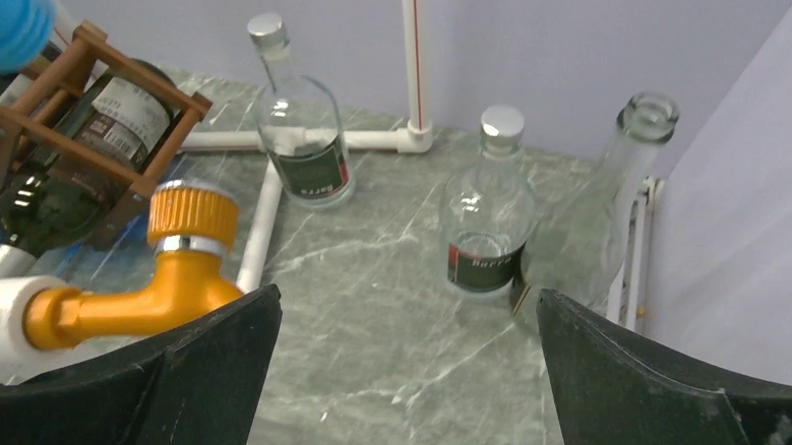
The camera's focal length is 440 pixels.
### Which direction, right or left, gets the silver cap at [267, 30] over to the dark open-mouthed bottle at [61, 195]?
Left.

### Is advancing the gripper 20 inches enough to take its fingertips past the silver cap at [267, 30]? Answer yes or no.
Yes.

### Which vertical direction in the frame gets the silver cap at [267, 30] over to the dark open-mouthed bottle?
Down.

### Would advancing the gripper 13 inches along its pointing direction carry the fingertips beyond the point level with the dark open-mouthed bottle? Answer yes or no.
Yes.

